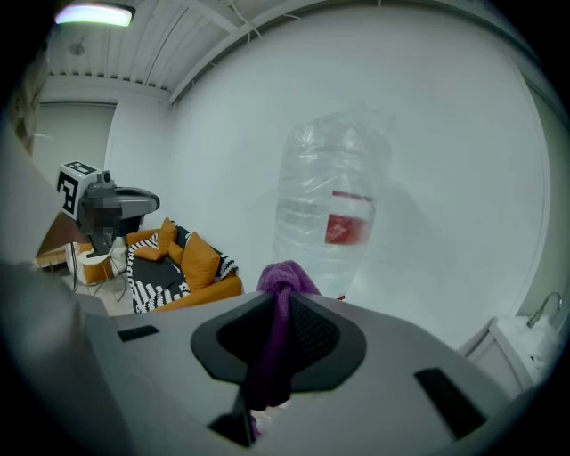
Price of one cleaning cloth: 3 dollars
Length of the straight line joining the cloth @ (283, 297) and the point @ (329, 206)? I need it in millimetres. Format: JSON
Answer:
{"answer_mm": 195}
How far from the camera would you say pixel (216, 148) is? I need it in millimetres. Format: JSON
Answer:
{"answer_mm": 915}
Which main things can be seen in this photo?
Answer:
A sofa with cushions, a plastic-wrapped bundle, a purple cloth, a gripper, a ceiling light and a tap
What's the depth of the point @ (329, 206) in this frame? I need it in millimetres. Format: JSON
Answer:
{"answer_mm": 250}
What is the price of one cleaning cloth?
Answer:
3 dollars
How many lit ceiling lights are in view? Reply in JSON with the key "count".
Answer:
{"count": 1}
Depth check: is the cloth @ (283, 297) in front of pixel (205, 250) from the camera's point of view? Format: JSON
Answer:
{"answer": true}
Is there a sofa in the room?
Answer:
Yes, there is.
